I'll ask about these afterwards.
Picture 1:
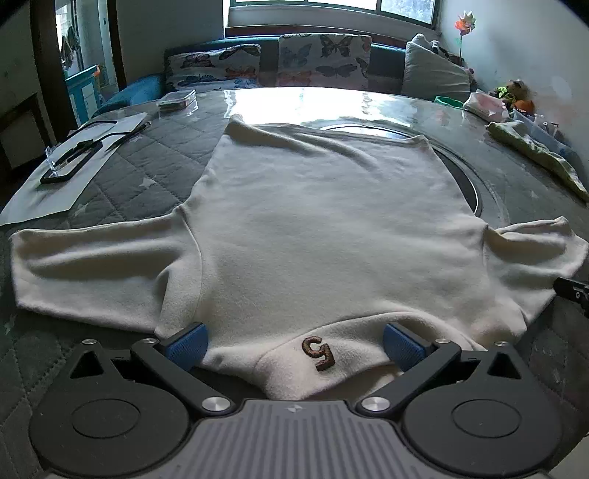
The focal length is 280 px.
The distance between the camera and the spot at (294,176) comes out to eleven inches.
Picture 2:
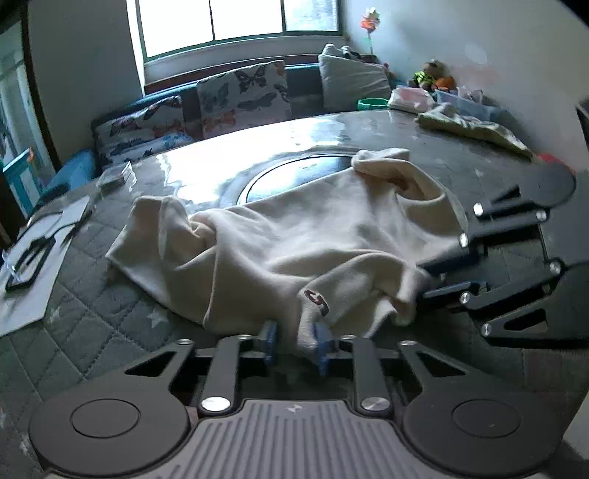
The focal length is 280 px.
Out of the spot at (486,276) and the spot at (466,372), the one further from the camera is the spot at (486,276).
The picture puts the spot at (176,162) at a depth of eighteen inches.
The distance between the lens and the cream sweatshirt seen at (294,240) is nine inches.
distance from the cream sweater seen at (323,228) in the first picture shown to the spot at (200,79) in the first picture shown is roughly sixty-five inches
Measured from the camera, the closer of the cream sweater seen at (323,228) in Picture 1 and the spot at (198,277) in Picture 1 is the spot at (198,277) in Picture 1.
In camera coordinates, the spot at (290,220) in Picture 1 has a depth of nine inches.
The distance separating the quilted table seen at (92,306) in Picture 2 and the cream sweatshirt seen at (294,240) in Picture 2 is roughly eight inches.
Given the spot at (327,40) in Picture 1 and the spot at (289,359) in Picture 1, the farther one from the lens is the spot at (327,40) in Picture 1.
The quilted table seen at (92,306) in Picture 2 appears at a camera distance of eight inches.
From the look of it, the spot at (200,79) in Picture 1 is fifty-two inches from the camera.
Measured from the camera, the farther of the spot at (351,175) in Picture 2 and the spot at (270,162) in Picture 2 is the spot at (270,162) in Picture 2.
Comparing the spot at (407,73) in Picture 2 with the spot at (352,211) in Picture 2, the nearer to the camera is the spot at (352,211) in Picture 2.
